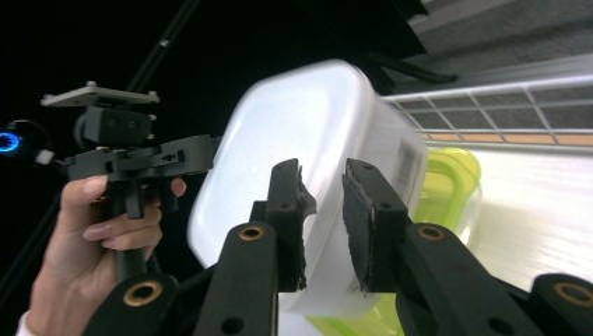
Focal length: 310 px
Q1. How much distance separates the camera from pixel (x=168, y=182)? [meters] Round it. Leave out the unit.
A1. 0.23

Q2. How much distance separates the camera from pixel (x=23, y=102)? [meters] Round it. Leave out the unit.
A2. 0.91

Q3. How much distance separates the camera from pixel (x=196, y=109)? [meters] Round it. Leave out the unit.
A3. 1.17

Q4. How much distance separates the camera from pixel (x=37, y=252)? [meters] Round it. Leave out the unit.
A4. 1.00

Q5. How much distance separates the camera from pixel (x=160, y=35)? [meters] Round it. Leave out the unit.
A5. 1.08

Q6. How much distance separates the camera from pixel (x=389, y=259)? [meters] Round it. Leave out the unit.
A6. 0.07

